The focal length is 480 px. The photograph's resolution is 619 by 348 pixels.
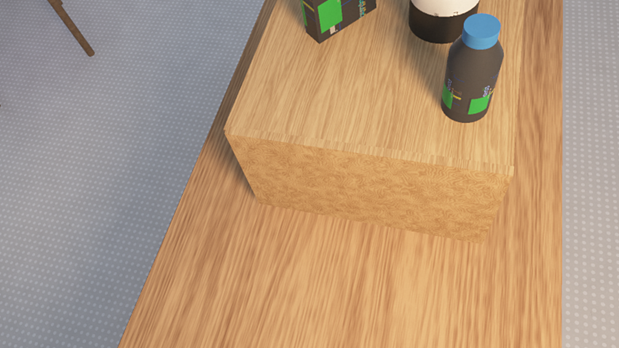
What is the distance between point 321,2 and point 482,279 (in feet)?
1.22

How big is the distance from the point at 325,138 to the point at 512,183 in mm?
286

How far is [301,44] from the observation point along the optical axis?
57.7 cm

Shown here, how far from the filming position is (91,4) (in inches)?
76.52

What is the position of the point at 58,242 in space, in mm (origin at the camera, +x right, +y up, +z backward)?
(-733, -201, -1393)

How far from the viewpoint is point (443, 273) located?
23.04 inches

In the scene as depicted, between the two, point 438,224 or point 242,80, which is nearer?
point 438,224

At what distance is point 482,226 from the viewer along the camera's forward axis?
0.56m

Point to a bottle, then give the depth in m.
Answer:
(472,69), 0.425 m

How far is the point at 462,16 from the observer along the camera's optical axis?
516mm

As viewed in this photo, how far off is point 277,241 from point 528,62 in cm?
46.4

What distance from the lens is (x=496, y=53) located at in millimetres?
421

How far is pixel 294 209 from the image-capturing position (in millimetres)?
654

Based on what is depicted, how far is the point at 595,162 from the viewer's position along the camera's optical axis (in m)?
1.30

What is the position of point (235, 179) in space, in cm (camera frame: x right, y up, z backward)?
(-10.7, -0.8, -69.4)

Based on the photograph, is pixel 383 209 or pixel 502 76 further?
pixel 383 209

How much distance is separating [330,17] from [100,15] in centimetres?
166.1

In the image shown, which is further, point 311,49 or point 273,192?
point 273,192
